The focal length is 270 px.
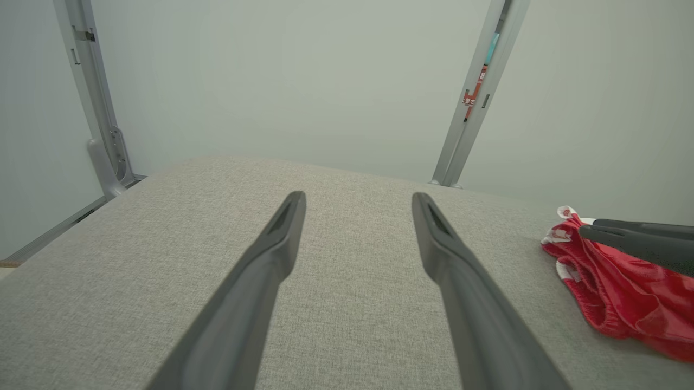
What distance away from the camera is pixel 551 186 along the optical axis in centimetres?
76.0

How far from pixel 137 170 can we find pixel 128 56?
359mm

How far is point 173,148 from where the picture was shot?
2.632 feet

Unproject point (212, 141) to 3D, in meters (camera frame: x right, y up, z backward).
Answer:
(-0.396, 0.131, -0.780)

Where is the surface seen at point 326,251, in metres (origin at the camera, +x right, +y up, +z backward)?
(-0.021, -0.069, -0.277)

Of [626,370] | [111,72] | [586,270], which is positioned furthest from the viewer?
[111,72]

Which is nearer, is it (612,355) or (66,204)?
(612,355)

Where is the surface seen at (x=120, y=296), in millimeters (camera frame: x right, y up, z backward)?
(-185, -91, -209)

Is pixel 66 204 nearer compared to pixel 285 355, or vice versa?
pixel 285 355

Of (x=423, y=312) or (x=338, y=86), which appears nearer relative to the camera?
(x=423, y=312)

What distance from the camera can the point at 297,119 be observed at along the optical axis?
2.391ft

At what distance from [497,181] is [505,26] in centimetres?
40.1

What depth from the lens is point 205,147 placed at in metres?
0.79

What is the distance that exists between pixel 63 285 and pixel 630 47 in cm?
105.9

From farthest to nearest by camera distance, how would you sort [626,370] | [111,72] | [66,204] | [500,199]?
[111,72]
[66,204]
[500,199]
[626,370]

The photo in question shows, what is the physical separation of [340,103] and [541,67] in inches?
19.45

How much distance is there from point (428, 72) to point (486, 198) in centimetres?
35.9

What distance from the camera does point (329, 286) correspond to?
241 mm

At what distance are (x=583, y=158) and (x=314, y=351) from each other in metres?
0.88

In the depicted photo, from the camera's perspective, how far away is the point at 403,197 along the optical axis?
15.77 inches

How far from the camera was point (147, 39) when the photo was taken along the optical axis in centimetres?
65.8

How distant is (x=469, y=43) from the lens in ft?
2.00

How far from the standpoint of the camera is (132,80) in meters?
0.71
